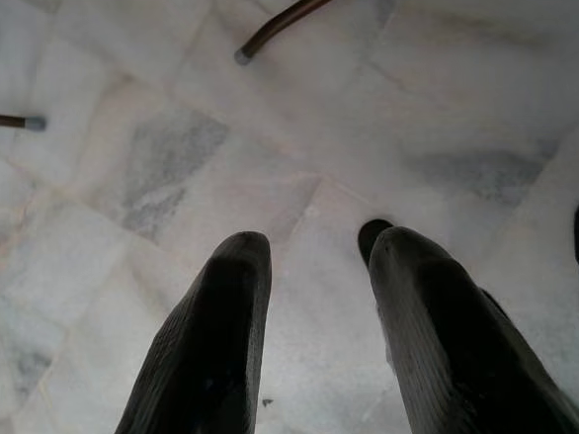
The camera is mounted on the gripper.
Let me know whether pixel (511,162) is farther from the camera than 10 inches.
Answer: Yes.
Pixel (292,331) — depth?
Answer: That's 0.680 metres.
